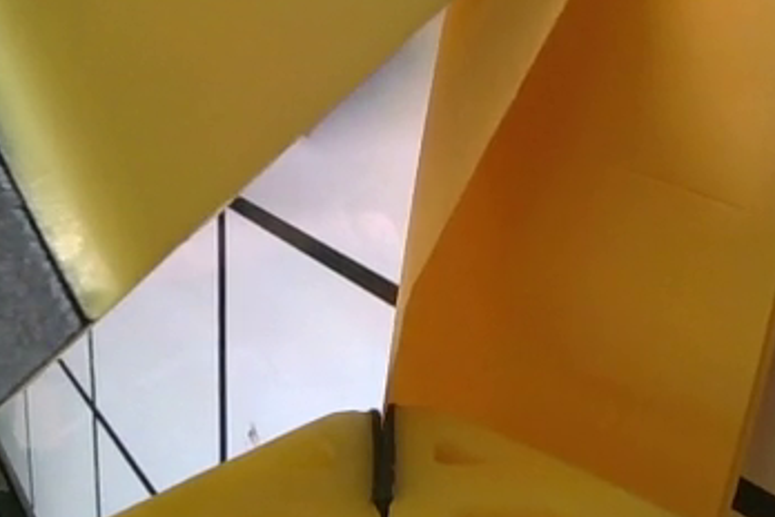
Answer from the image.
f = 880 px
Operator: I need to point straight at the paper at pixel column 658, row 105. How much left/right, how much up/down in mm?
Robot: Correction is 28 millimeters right and 35 millimeters up.
Operator: The paper at pixel column 658, row 105: how far in front of the fingers, along the direction the hand points in mm?
Robot: About 14 millimeters.
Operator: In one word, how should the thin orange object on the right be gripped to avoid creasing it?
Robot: Gently
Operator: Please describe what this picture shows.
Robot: The picture shows a close view of a yellow sheet-like object on the left and a folded orange sheet-like object on the right, with a white surface crossed by dark lines between them and yellow gripper fingers at the bottom edge.
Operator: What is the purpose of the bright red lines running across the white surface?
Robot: The lines on the white surface are black, not red.
